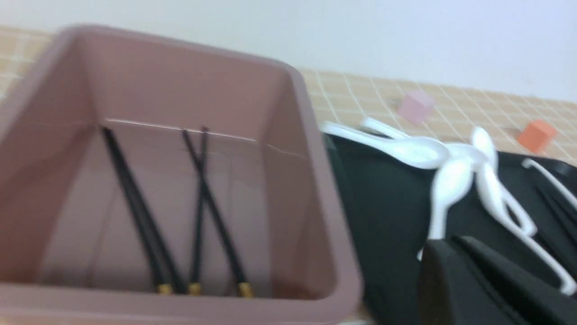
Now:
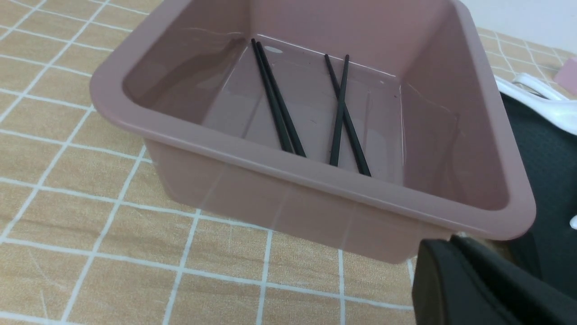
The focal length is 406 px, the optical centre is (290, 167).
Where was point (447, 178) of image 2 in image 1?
[301, 250]
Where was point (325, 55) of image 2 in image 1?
[183, 130]
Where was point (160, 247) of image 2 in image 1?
out of view
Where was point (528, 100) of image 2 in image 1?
[375, 143]
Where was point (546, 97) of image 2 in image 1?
[389, 137]
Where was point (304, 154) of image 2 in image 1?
[166, 249]
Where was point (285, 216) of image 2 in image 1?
out of view
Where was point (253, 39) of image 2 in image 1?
[103, 127]
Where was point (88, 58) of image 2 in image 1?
out of view
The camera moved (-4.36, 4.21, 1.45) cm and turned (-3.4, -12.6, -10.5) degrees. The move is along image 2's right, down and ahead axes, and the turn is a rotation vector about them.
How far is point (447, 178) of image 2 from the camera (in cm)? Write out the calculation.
In image 1: (301, 250)
Lens distortion: small
Corrected for the turn = (301, 250) rotated by (3.4, 12.6, 10.5) degrees = (378, 236)
Shift in x = 378 - 447 = -69 px
Pixels from centre = 378 - 290 = 88 px
Depth = (focal length * move right - pixels from centre * move ahead) / shift = (406 * (-4.36) - 88 * 1.45) / (-69) = (-1770.16 - 127.6) / (-69) = -1897.76 / (-69) = 27.5 cm
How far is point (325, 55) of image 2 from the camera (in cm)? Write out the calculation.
In image 1: (183, 130)
Lens distortion: small
Corrected for the turn = (183, 130) rotated by (3.4, 12.6, 10.5) degrees = (284, 97)
Shift in y = 97 - 55 = 42 px
Pixels from centre = 97 - 167 = -70 px
Depth = (focal length * move down - pixels from centre * move ahead) / shift = (406 * 4.21 - (-70) * 1.45) / 42 = (1709.26 - (-101.5)) / 42 = 1810.76 / 42 = 43.1 cm
